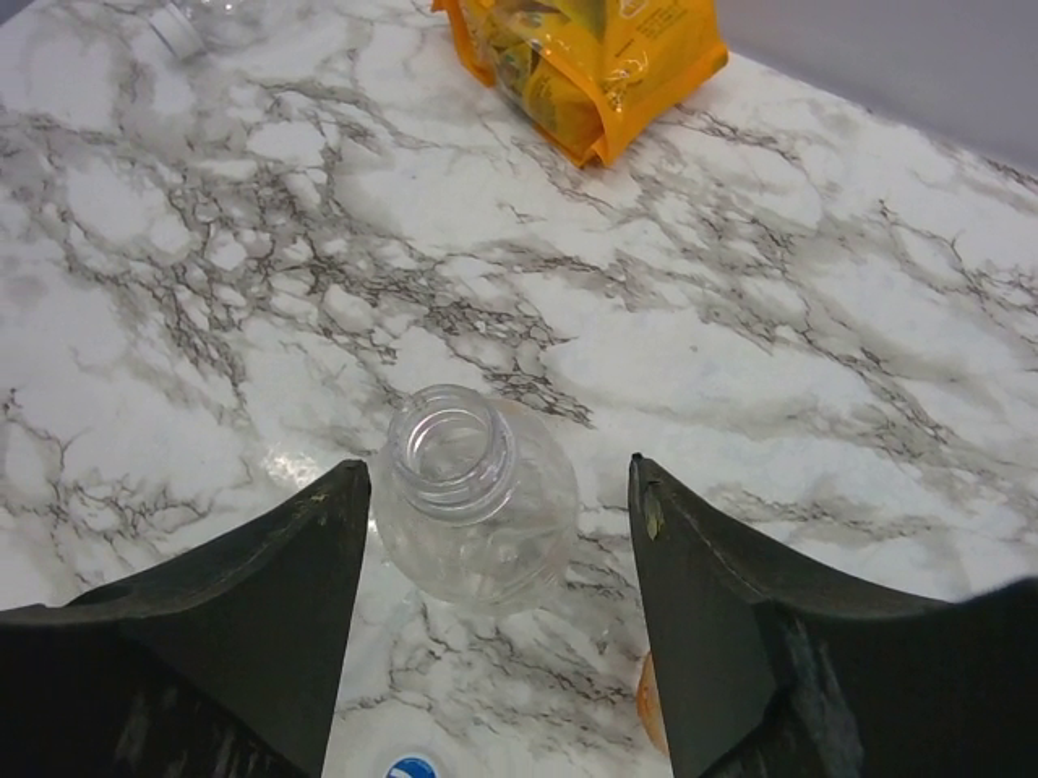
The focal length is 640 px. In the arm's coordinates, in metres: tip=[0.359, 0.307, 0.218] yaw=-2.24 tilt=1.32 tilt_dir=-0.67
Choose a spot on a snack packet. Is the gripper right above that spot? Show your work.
Snack packet: pixel (592, 68)
Where the gripper would land: (505, 598)
Gap right in the image ≈ 0.054 m
Gap up in the image ≈ 0.309 m
Image right, in the arm's axes = (cos(yaw), sin(yaw)) = (cos(-2.24), sin(-2.24)) = (-0.620, -0.784)
Image up, in the arm's axes = (-sin(yaw), cos(yaw)) = (0.784, -0.620)
Move = gap right × image right + gap up × image up = 0.054 × (-0.620, -0.784) + 0.309 × (0.784, -0.620) = (0.209, -0.234) m
Target = tip + move = (0.359, 0.307) + (0.209, -0.234) = (0.568, 0.073) m
Length of the move = √(0.209² + (-0.234)²) = 0.314 m
Lined up (within 0.02 m)? 0.314 ≥ 0.02, so no
